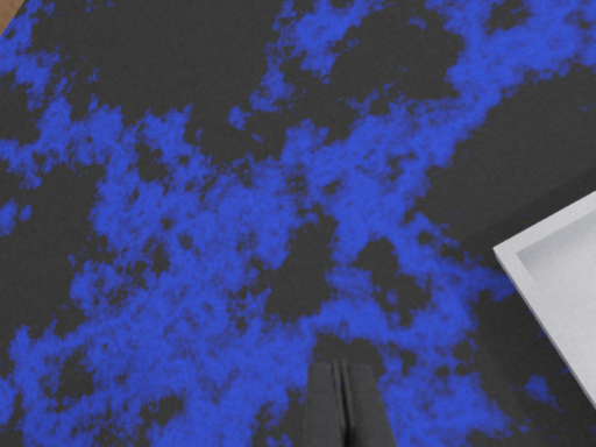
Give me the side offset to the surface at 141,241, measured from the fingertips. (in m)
Left: 0.112 metres
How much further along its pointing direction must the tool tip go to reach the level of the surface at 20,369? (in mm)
193 millimetres
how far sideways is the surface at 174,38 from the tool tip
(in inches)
Left: 3.9 inches
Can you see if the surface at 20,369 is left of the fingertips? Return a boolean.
True
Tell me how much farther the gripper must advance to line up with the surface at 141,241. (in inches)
8.1 inches
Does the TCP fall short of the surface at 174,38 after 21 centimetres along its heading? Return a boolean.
True
